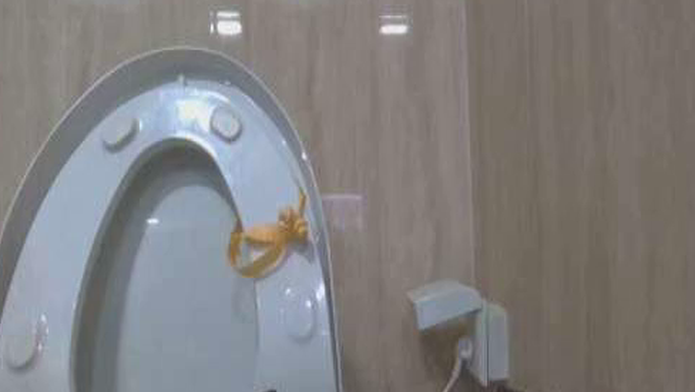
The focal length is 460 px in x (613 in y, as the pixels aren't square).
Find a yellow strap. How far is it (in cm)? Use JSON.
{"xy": [274, 237], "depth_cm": 52.3}
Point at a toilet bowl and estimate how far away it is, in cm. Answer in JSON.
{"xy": [126, 329], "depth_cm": 54.5}
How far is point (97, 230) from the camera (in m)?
0.526
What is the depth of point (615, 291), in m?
0.459
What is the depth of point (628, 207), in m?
0.438
